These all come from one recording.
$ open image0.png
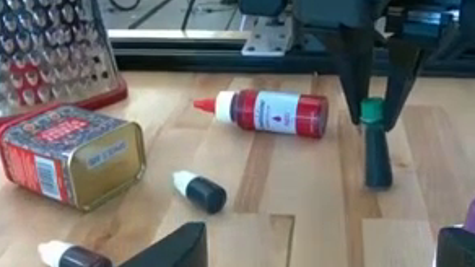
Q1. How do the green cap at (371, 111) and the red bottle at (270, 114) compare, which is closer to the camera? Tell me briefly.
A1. Closer: the green cap

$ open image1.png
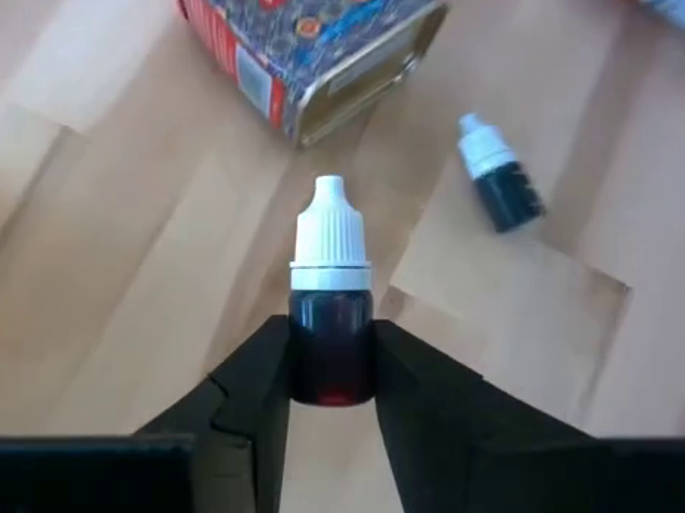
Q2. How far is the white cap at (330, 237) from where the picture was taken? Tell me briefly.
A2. Roughly 3.9 inches from the viewpoint.

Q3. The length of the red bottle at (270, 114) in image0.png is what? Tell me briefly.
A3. Roughly 4.9 inches at its longest.

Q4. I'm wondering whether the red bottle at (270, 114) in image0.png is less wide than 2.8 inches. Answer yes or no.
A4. yes

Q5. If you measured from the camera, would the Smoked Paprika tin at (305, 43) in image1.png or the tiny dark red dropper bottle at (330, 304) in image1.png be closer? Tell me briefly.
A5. The tiny dark red dropper bottle is the nearer one.

